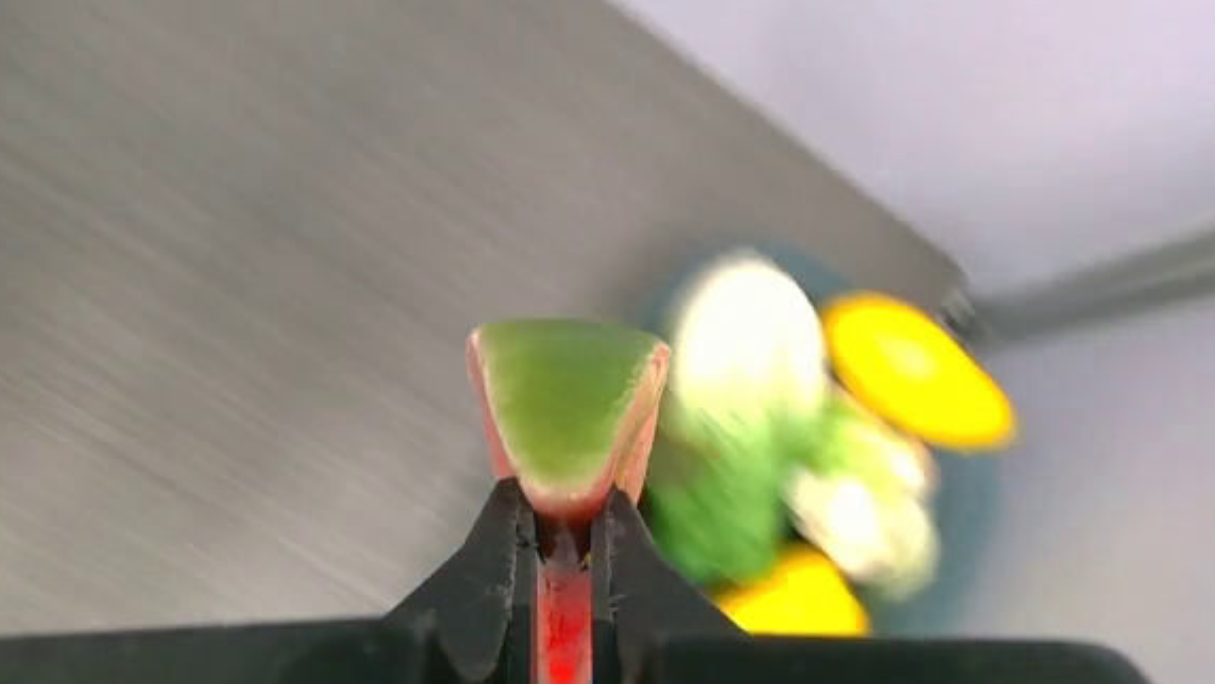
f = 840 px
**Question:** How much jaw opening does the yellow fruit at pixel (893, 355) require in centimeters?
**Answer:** 5.9cm

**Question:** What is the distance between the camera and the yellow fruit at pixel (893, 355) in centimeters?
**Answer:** 46.4cm

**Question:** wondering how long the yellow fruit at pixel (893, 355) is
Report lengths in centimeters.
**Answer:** 12.3cm

